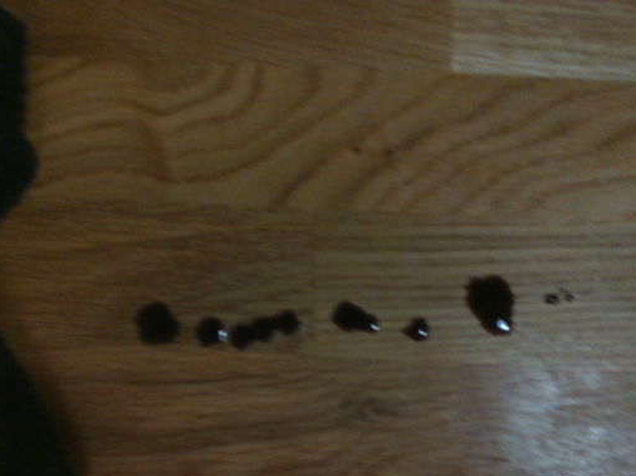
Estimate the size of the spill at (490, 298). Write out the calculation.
True span ≈ 2.0 cm
Opposite edges: (490, 275), (490, 332)
Span in pixels = 332 - 275 = 57 px
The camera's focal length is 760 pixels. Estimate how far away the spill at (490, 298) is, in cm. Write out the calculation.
Distance = focal length * true span / span in pixels = 760 * 2.0 / 57 = 26.7 cm
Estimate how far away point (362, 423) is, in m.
0.263
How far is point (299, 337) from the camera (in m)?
0.267
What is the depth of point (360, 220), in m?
0.271
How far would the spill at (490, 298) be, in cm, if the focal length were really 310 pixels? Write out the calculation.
Distance = focal length * true span / span in pixels = 310 * 2.0 / 57 = 10.9 cm
